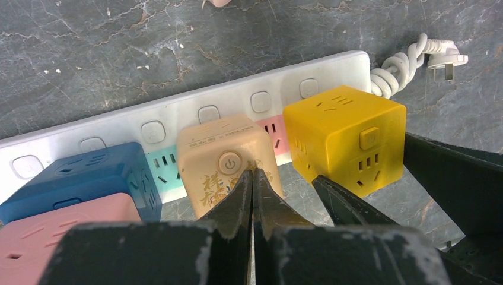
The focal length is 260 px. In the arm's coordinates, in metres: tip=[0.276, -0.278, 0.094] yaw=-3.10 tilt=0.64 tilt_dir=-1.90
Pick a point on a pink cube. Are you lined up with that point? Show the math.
Pink cube: pixel (32, 234)
Going straight down, the gripper lands at: (226, 136)
Gap right in the image ≈ -0.101 m
Gap up in the image ≈ -0.006 m
Image right, in the arm's axes = (cos(yaw), sin(yaw)) = (cos(-3.10), sin(-3.10)) = (-0.999, -0.042)
Image up, in the arm's axes = (-sin(yaw), cos(yaw)) = (0.042, -0.999)
Move = gap right · image right + gap up · image up = -0.101 · (-0.999, -0.042) + (-0.006) · (0.042, -0.999) = (0.101, 0.010) m
New position = tip + move = (0.276, -0.278) + (0.101, 0.010) = (0.377, -0.268) m
Length of the move = √(0.101² + 0.010²) = 0.101 m
Lined up (within 0.02 m)? 0.101 ≥ 0.02, so no
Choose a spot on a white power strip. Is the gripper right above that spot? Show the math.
White power strip: pixel (149, 123)
Going straight down, the gripper lands at: (226, 136)
Gap right in the image ≈ -0.060 m
Gap up in the image ≈ 0.024 m
Image right, in the arm's axes = (cos(yaw), sin(yaw)) = (cos(-3.10), sin(-3.10)) = (-0.999, -0.042)
Image up, in the arm's axes = (-sin(yaw), cos(yaw)) = (0.042, -0.999)
Move = gap right · image right + gap up · image up = -0.060 · (-0.999, -0.042) + 0.024 · (0.042, -0.999) = (0.061, -0.021) m
New position = tip + move = (0.276, -0.278) + (0.061, -0.021) = (0.337, -0.299) m
Length of the move = √(0.061² + (-0.021)²) = 0.065 m
Lined up (within 0.02 m)? 0.065 ≥ 0.02, so no
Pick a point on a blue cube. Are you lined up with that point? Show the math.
Blue cube: pixel (86, 176)
Going straight down, the gripper lands at: (226, 136)
Gap right in the image ≈ -0.089 m
Gap up in the image ≈ 0.006 m (measured parallel to the ground, though from here the point appears below the landing spot)
Image right, in the arm's axes = (cos(yaw), sin(yaw)) = (cos(-3.10), sin(-3.10)) = (-0.999, -0.042)
Image up, in the arm's axes = (-sin(yaw), cos(yaw)) = (0.042, -0.999)
Move = gap right · image right + gap up · image up = -0.089 · (-0.999, -0.042) + 0.006 · (0.042, -0.999) = (0.089, -0.002) m
New position = tip + move = (0.276, -0.278) + (0.089, -0.002) = (0.365, -0.280) m
Length of the move = √(0.089² + (-0.002)²) = 0.089 m
Lined up (within 0.02 m)? 0.089 ≥ 0.02, so no
